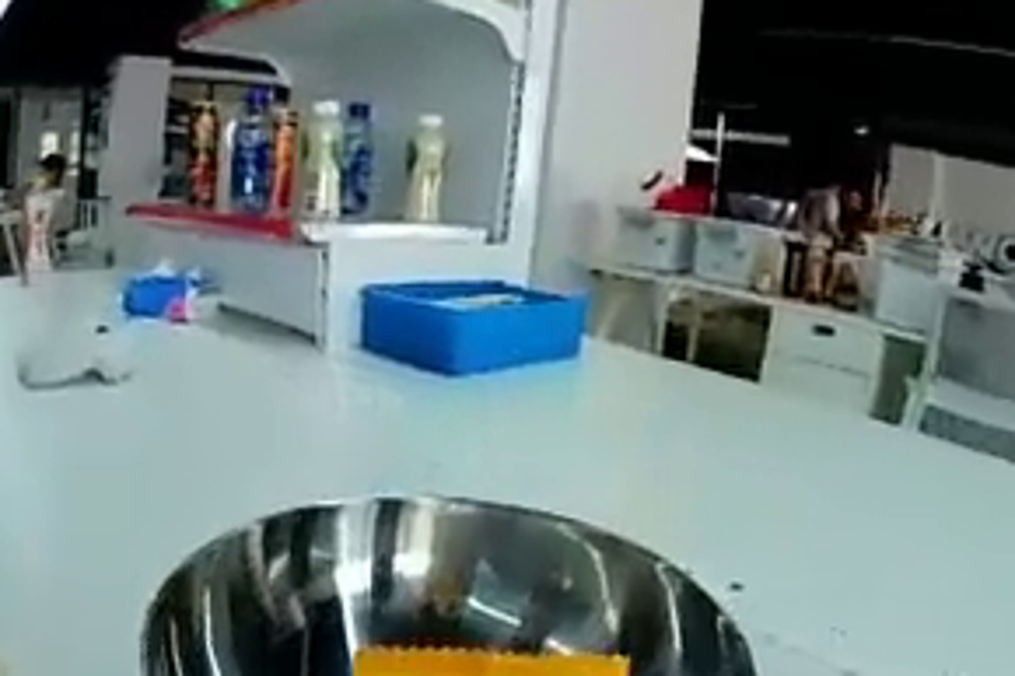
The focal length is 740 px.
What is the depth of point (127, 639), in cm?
33.5
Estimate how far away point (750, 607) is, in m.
0.431
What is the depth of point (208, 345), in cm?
95.6
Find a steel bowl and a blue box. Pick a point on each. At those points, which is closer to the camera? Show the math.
Steel bowl: at (260, 625), depth ≈ 25.9 cm
Blue box: at (432, 327), depth ≈ 89.9 cm
Comparison: 25.9 < 89.9
Closer to the camera: steel bowl
